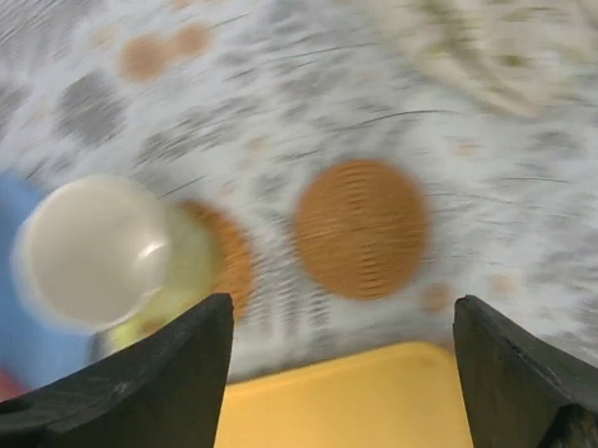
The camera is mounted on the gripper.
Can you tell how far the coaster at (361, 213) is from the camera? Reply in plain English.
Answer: It's roughly 15.4 in from the lens.
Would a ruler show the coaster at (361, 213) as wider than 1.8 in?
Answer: yes
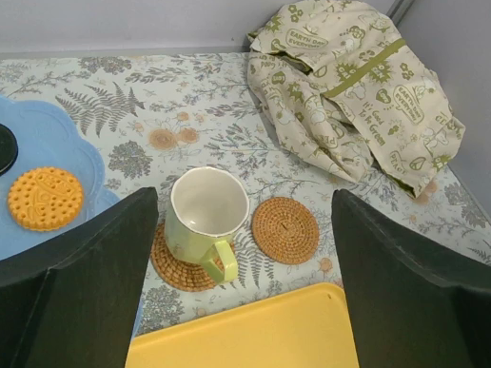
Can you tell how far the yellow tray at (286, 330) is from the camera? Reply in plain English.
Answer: It's roughly 19.1 in from the lens.
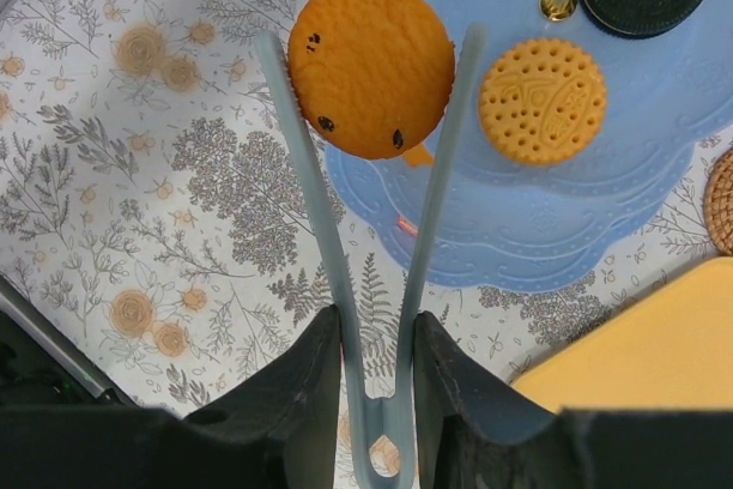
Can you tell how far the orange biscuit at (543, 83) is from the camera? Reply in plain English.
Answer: It's roughly 7.6 in from the lens.
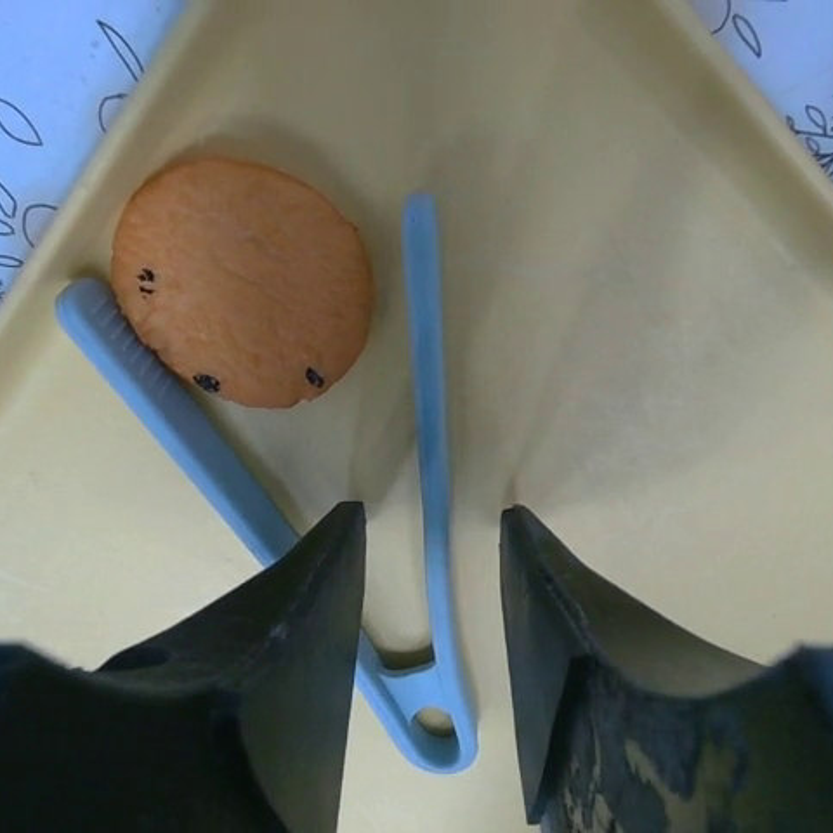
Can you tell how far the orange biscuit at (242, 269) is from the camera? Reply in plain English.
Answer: It's roughly 4.7 in from the lens.
